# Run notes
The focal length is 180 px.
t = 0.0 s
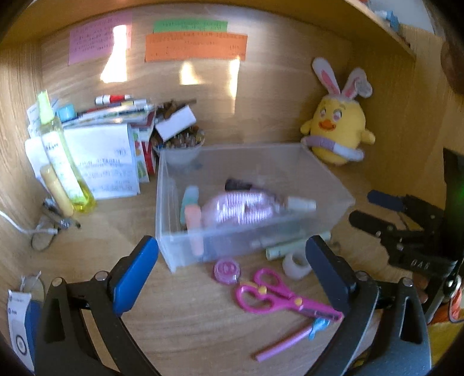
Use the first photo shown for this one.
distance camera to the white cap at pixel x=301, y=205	268 millimetres
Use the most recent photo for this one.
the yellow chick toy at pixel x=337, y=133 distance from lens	356 millimetres
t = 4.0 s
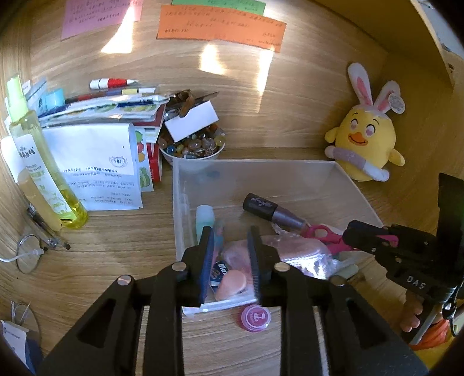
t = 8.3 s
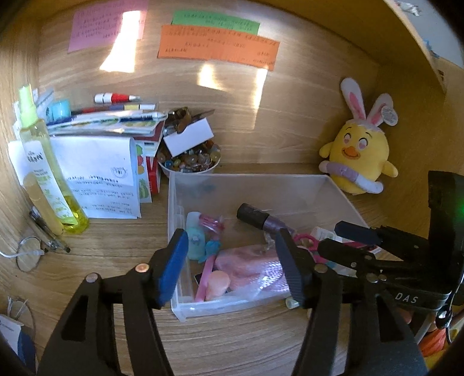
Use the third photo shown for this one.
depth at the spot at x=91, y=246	190 millimetres
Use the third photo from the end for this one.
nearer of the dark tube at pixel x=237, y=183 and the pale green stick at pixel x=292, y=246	The pale green stick
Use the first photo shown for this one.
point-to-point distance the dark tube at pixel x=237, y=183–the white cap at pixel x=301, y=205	106 millimetres
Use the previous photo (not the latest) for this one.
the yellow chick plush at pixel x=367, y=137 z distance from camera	298 millimetres
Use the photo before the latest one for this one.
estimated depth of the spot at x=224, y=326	151 millimetres
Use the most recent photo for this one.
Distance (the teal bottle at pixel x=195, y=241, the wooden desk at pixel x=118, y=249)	107 millimetres
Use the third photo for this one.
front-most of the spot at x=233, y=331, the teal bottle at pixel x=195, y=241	The spot at x=233, y=331
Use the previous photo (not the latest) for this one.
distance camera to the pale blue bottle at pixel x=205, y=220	225 millimetres
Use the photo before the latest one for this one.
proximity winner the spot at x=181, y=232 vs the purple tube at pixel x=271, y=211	The spot at x=181, y=232
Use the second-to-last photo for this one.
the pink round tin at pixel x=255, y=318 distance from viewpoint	151 millimetres
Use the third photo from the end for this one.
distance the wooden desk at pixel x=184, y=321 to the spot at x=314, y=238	165 millimetres
